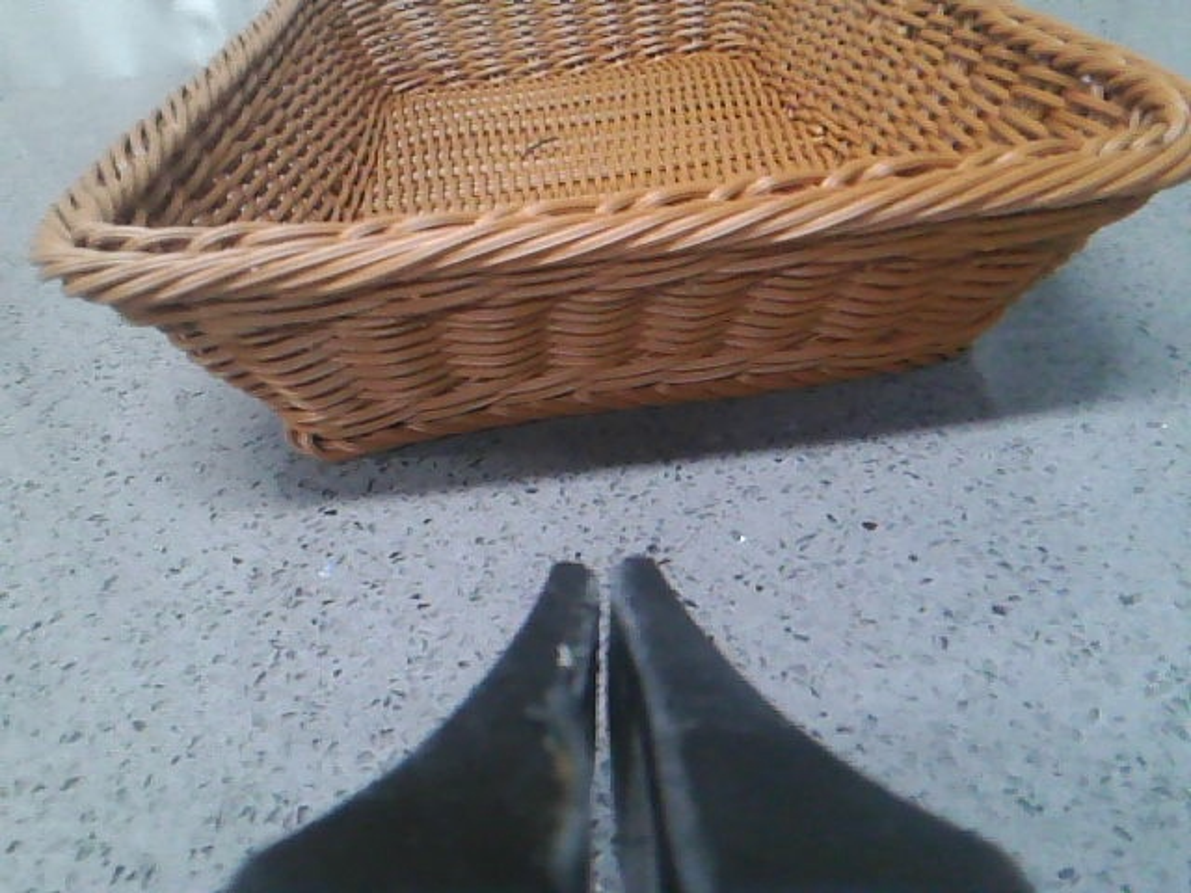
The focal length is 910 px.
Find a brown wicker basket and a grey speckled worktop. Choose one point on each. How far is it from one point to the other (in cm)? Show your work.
Brown wicker basket: pixel (615, 281), depth ≈ 17.7 cm
Grey speckled worktop: pixel (970, 616), depth ≈ 17.2 cm
Gap in the image plane ≈ 9.1 cm
Depth gap = 17.7 − 17.2 = 0.5 cm
Straight-line distance = √(gap in the image plane² + depth gap²) = √(9.1² + 0.5²) = 9.1 cm
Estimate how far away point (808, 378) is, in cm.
22.6
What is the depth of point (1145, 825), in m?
0.14
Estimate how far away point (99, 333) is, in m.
0.30
